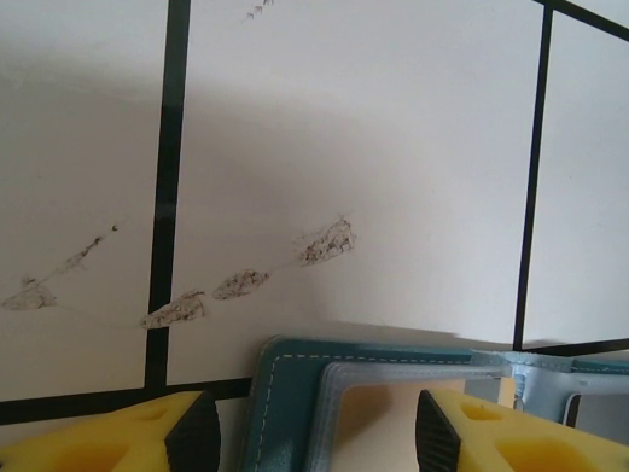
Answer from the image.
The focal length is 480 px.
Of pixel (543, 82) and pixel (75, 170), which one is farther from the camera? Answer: pixel (543, 82)
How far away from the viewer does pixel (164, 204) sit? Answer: 8.6 cm
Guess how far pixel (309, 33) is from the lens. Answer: 9.7 cm
